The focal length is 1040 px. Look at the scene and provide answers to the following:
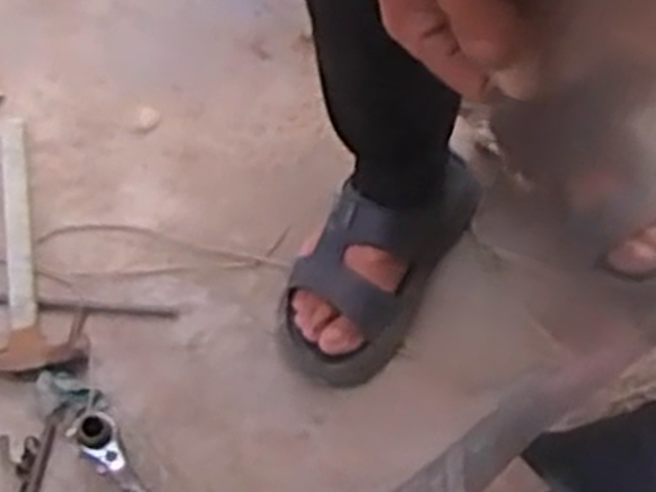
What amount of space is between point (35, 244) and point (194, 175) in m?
0.197

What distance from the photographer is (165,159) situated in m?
1.171

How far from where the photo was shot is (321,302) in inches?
39.20

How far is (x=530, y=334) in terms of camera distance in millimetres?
1014

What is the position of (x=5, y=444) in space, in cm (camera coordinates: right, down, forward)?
(-31.1, 19.1, 96.5)

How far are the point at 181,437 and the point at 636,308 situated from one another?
42.9 cm

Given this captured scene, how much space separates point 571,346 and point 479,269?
0.121m

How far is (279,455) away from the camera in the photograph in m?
0.965

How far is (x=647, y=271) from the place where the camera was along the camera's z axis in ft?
3.223

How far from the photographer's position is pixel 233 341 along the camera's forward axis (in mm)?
1033

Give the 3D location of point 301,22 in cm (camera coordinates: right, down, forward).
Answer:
(-3.8, -27.1, 129.3)

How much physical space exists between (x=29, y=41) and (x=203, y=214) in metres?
0.337

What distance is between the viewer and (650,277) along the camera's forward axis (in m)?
0.981

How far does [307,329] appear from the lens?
99.0cm

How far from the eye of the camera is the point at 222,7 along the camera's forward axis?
1.309 meters

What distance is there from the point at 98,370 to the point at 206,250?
0.180 metres

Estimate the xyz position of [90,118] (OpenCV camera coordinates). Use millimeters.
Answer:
(-277, -147, 1188)
